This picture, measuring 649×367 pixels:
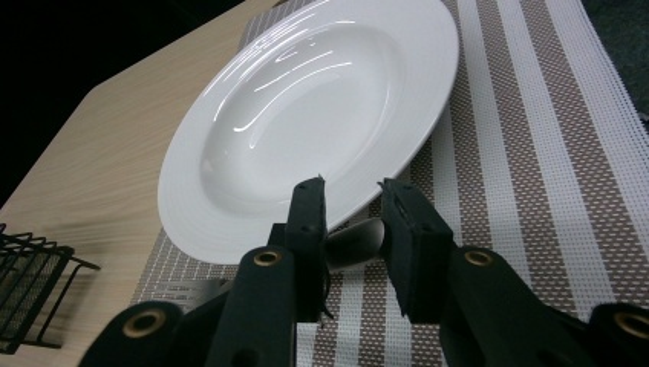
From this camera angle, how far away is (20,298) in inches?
12.36

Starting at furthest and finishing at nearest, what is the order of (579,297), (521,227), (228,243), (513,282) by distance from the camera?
(228,243)
(521,227)
(579,297)
(513,282)

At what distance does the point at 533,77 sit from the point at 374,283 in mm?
131

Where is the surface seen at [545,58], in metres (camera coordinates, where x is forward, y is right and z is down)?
(0.170, 0.114, -0.064)

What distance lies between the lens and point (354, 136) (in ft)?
0.661

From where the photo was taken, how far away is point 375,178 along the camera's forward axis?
14.3 cm

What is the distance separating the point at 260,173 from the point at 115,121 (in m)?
0.386

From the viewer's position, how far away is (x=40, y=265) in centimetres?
34.7

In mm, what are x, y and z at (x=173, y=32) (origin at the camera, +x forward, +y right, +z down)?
(1491, -677, -678)

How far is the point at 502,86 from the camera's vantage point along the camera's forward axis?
6.86 inches

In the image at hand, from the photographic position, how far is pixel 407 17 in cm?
19.6

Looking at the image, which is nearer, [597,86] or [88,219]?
[597,86]

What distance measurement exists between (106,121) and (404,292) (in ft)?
1.914

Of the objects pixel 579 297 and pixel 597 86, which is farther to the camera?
pixel 597 86

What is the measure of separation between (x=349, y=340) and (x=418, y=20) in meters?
0.172

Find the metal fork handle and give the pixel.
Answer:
[352, 243]

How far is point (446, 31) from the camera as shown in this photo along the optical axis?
0.551 ft

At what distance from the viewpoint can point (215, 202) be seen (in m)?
0.209
